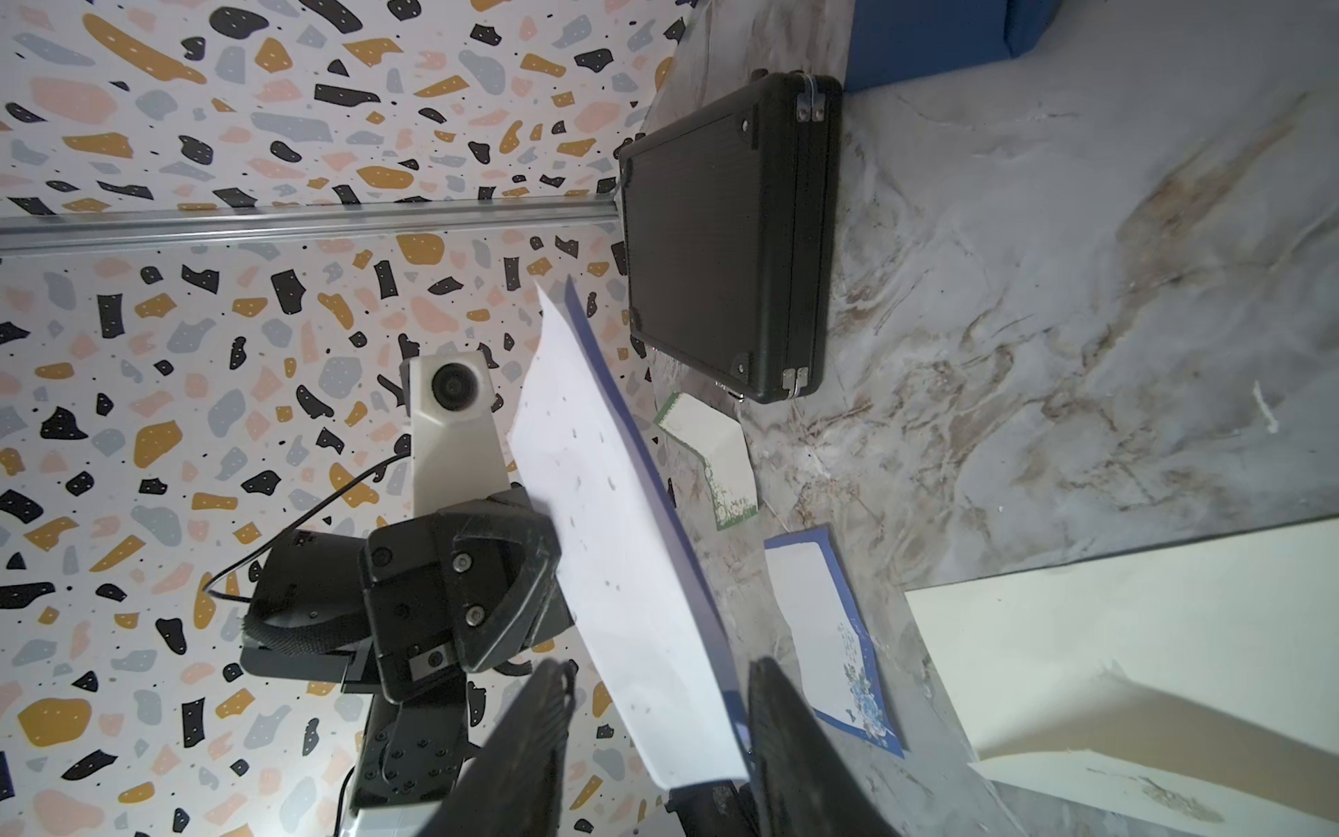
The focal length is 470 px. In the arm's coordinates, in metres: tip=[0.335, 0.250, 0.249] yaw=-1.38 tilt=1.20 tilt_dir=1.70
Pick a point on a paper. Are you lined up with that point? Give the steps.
Paper: pixel (630, 573)
Where the gripper would land if it went straight down: (1253, 469)
Gap right in the picture ≈ -0.038 m
Gap up in the picture ≈ -0.006 m
Picture right, in the arm's axes = (cos(yaw), sin(yaw)) = (cos(-1.38), sin(-1.38)) = (0.190, -0.982)
Picture up, in the arm's axes = (-sin(yaw), cos(yaw)) = (0.982, 0.190)
Move = gap right * picture right + gap up * picture up = -0.038 * (0.190, -0.982) + (-0.006) * (0.982, 0.190) = (-0.013, 0.036) m
Target = tip + move = (0.335, 0.250) + (-0.013, 0.036) = (0.322, 0.286) m
Length of the move = sqrt((-0.013)^2 + 0.036^2) = 0.038 m
Lined up (within 0.02 m)? 0.038 >= 0.02, so no
